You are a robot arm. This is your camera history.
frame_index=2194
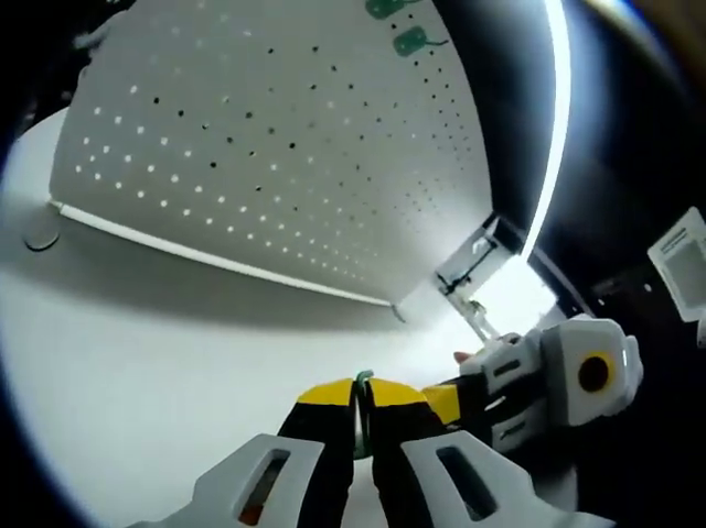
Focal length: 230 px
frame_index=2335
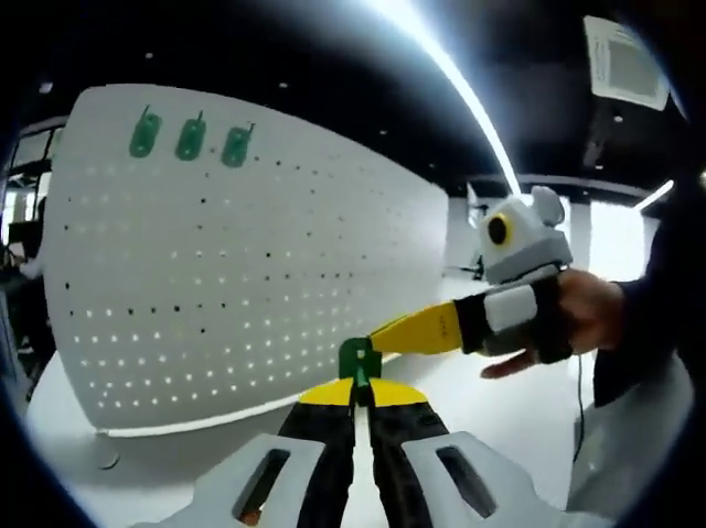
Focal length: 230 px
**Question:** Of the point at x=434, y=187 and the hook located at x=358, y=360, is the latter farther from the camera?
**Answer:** No.

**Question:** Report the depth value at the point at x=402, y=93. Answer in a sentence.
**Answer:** The depth of the point at x=402, y=93 is 81.4 inches.

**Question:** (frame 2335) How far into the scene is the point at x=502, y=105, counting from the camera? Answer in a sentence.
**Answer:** Looking through the camera, the point at x=502, y=105 is about 75.0 inches away.

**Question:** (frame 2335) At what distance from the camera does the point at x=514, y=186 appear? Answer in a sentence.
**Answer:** The z-distance from the camera to the point at x=514, y=186 is 156.2 inches.

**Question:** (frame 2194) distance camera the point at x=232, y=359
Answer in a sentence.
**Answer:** The distance from the camera to the point at x=232, y=359 is 6.5 inches.

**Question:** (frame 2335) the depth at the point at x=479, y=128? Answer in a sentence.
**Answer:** In camera coordinates, the point at x=479, y=128 has a depth of 102.7 inches.

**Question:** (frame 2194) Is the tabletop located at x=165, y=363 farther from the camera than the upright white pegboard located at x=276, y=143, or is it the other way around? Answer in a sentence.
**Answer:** Of the tabletop located at x=165, y=363 and the upright white pegboard located at x=276, y=143, the more distant from the viewpoint is the upright white pegboard.

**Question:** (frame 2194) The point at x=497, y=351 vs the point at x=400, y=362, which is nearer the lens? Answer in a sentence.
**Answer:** For the point at x=497, y=351 versus the point at x=400, y=362, closer to the camera is the point at x=497, y=351.

